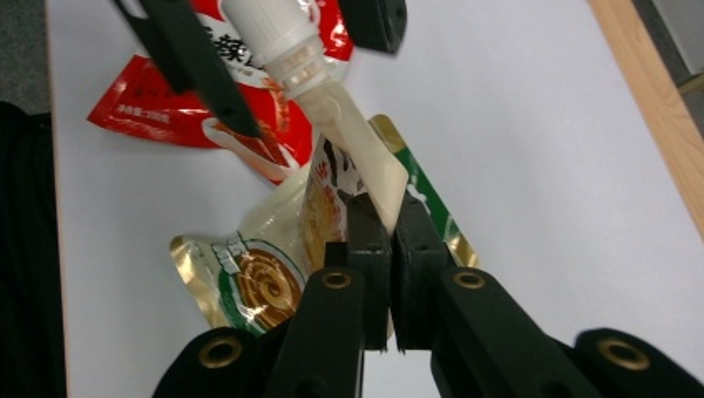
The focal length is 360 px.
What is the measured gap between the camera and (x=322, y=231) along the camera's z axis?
0.14 meters

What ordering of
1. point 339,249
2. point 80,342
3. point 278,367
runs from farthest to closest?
point 80,342 > point 339,249 > point 278,367

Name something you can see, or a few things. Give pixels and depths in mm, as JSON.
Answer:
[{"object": "small cream spout pouch", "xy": [357, 153], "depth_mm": 91}]

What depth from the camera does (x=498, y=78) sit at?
331 mm

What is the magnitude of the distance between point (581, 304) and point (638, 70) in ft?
0.91

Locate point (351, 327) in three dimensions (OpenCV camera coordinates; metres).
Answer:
(0.000, 0.021, 0.058)

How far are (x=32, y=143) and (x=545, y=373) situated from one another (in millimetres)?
428

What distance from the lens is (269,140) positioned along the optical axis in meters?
0.25

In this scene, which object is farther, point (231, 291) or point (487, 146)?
point (487, 146)

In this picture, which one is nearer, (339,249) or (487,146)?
(339,249)

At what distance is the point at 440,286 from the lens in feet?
0.23

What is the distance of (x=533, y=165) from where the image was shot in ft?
1.02

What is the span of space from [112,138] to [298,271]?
16.7cm

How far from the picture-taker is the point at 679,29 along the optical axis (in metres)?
1.14

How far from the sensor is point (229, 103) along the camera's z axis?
0.09 meters

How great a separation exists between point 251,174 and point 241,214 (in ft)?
0.10

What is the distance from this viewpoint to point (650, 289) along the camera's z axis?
29.4 centimetres

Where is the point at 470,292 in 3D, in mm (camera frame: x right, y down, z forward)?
(22, 17, 66)
